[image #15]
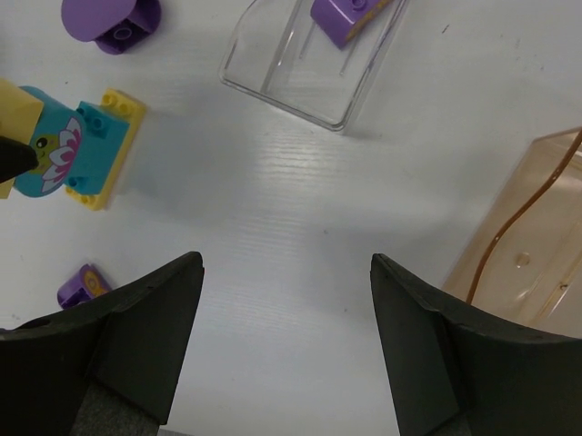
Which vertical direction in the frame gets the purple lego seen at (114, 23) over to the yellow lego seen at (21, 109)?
down

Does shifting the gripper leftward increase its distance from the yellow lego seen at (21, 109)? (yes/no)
no

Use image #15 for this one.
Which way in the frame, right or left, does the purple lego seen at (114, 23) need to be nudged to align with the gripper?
right

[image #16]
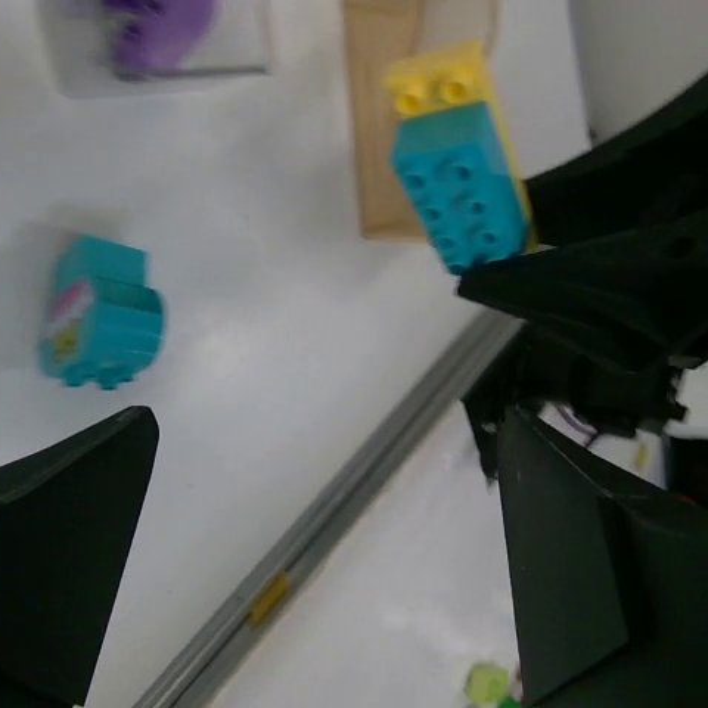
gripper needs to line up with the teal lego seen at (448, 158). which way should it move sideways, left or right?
right

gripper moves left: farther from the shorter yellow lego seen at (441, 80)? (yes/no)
yes

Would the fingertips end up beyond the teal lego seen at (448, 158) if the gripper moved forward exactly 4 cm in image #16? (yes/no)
no

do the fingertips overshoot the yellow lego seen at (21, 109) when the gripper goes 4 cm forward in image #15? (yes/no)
no

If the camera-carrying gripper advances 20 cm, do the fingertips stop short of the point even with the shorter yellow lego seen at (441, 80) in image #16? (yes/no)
no

